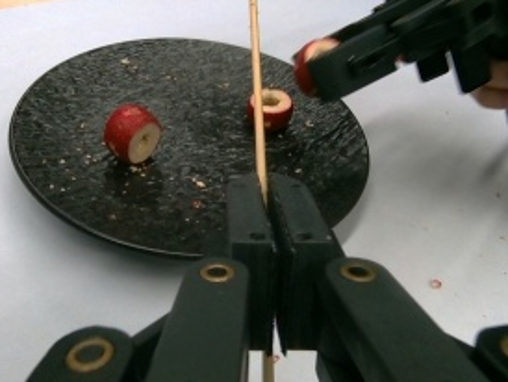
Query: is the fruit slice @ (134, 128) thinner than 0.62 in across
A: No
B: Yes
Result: A
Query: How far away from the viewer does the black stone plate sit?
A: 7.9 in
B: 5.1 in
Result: A
